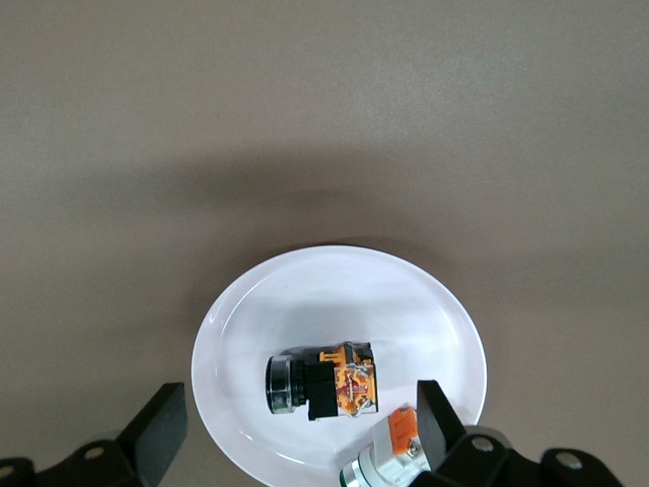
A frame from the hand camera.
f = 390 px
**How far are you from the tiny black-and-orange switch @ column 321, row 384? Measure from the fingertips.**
83mm.

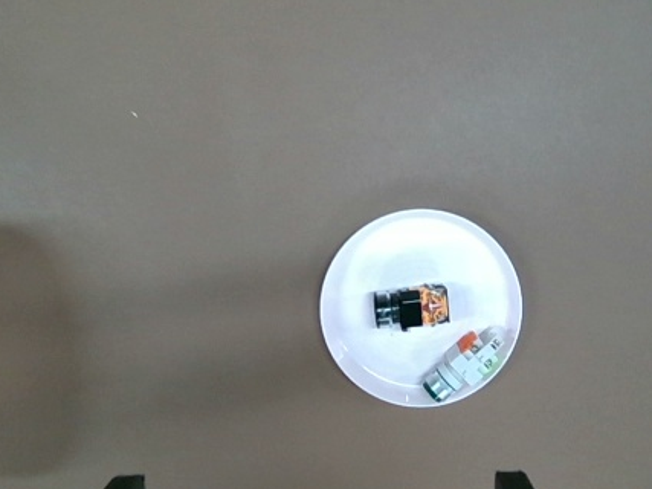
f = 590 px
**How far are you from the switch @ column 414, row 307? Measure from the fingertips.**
380mm.

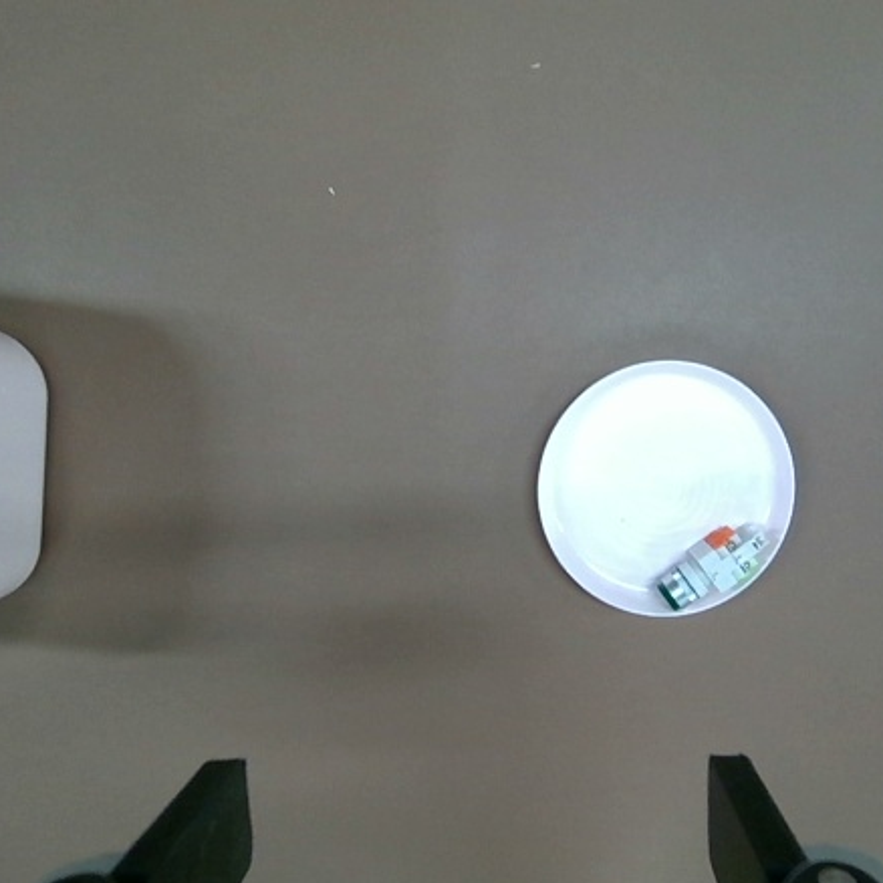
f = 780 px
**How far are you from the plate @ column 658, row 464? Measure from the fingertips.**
436mm.

